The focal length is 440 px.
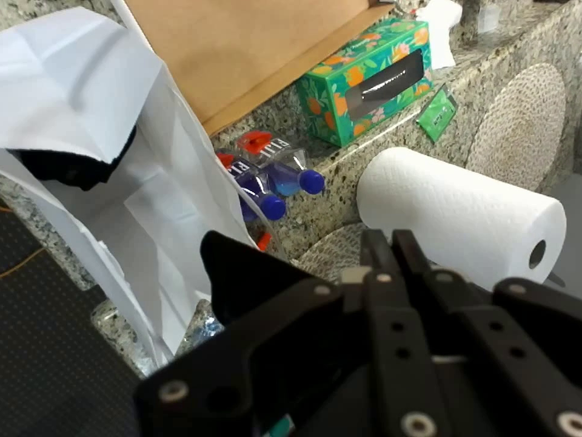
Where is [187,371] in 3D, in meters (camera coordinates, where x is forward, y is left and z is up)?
(0.092, 0.021, -0.031)

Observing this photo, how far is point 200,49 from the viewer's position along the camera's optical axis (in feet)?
2.02

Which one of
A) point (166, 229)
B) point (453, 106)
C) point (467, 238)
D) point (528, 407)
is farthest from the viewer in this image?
point (453, 106)

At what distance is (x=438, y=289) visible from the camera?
12.4cm

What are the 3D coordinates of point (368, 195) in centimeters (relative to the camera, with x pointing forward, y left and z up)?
(71.8, -12.7, 3.8)

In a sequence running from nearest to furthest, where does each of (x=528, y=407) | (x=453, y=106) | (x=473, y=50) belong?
(x=528, y=407)
(x=453, y=106)
(x=473, y=50)

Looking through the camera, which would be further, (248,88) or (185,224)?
(248,88)

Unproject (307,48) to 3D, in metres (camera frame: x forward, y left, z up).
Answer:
(0.704, -0.027, 0.270)

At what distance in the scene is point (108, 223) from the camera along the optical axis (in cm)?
54.1

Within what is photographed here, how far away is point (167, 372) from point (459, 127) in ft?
2.75

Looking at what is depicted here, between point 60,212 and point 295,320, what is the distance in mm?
237

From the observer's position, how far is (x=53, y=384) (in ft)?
5.18

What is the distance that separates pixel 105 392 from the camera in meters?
1.71

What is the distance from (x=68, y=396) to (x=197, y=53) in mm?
1491

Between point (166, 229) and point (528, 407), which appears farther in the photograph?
point (166, 229)

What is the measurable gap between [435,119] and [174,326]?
59.0 cm

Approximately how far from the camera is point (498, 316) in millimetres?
101

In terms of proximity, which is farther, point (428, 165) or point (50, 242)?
point (428, 165)

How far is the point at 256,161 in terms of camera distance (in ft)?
2.10

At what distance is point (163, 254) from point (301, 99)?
396 millimetres

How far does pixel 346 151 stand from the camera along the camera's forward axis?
70.3 cm

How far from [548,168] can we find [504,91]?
0.36 metres

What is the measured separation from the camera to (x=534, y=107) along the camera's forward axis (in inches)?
37.56
